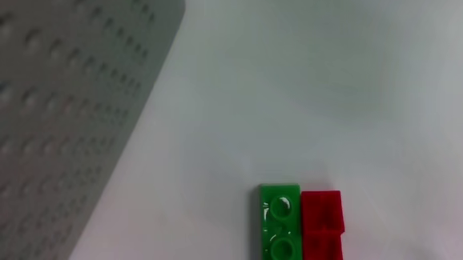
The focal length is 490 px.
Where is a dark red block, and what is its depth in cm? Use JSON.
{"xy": [317, 247], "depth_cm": 18.3}
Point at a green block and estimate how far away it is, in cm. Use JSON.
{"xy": [280, 207], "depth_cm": 18.5}
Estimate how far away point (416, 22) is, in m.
0.203
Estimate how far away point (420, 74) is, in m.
0.201
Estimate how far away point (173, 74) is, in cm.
19.8
